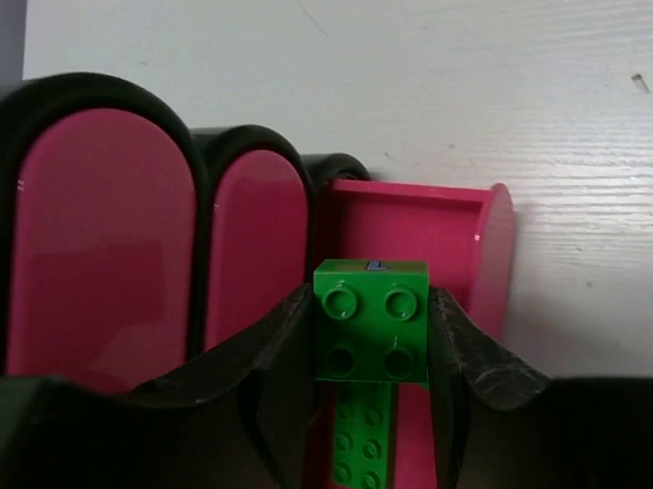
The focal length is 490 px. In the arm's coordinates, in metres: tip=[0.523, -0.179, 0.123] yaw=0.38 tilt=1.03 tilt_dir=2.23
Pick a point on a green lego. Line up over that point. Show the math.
Green lego: pixel (365, 405)
Going straight down, the gripper lands at: (373, 297)
Gap right in the image ≈ -0.048 m
Gap up in the image ≈ -0.056 m
Image right, in the arm's axes = (cos(yaw), sin(yaw)) = (cos(0.38), sin(0.38)) = (0.929, 0.371)
Image up, in the arm's axes = (-sin(yaw), cos(yaw)) = (-0.371, 0.929)
Move = gap right × image right + gap up × image up = -0.048 × (0.929, 0.371) + (-0.056) × (-0.371, 0.929) = (-0.024, -0.070) m
Goal = tip + move = (0.523, -0.179) + (-0.024, -0.070) = (0.499, -0.249) m
Distance to move = √((-0.024)² + (-0.070)²) = 0.074 m
Lined up already (within 0.02 m)? 0.074 ≥ 0.02, so no
